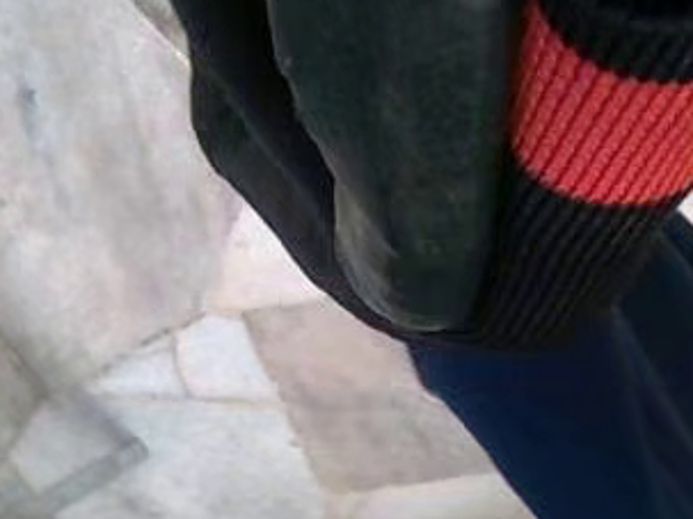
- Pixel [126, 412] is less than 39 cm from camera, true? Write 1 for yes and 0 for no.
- 0
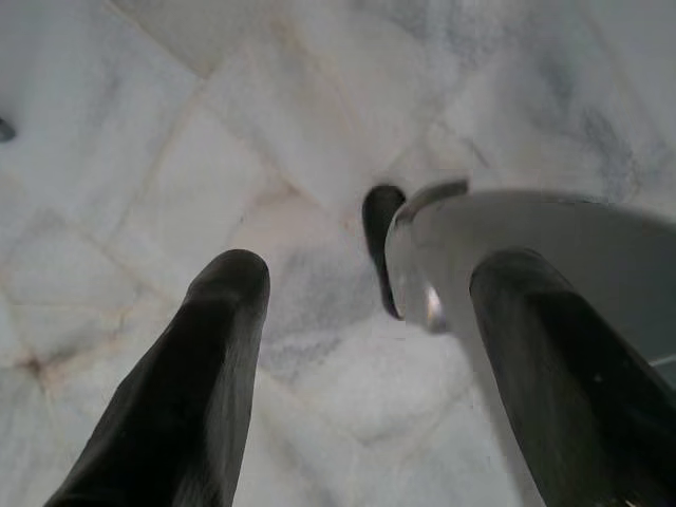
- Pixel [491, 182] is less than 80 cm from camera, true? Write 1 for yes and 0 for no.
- 1
